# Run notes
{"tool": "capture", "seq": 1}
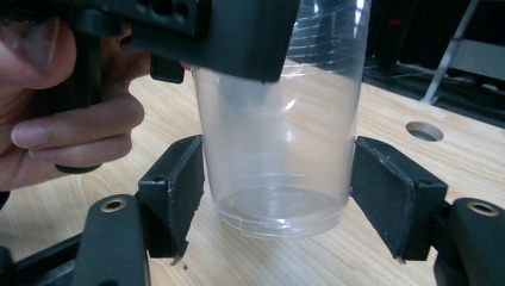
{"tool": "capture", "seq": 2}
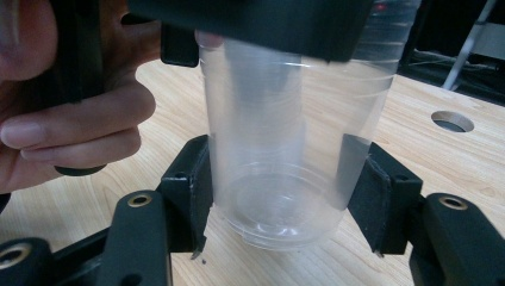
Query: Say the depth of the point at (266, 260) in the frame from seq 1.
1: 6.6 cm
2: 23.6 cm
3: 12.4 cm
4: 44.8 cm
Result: 2: 23.6 cm
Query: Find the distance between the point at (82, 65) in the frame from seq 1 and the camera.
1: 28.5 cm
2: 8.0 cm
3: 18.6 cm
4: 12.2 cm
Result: 4: 12.2 cm
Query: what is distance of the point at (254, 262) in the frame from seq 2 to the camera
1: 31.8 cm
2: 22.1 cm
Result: 2: 22.1 cm
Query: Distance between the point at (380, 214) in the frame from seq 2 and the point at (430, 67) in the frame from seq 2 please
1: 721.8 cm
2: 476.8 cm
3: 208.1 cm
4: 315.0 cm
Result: 3: 208.1 cm
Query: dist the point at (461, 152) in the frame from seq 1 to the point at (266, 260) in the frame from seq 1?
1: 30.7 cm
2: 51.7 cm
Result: 1: 30.7 cm
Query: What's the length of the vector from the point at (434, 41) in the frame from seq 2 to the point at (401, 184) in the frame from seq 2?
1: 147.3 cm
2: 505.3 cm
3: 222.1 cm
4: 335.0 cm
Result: 3: 222.1 cm
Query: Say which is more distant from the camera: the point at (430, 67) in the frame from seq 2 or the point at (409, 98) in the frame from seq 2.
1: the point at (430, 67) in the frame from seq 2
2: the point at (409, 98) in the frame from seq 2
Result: 1: the point at (430, 67) in the frame from seq 2
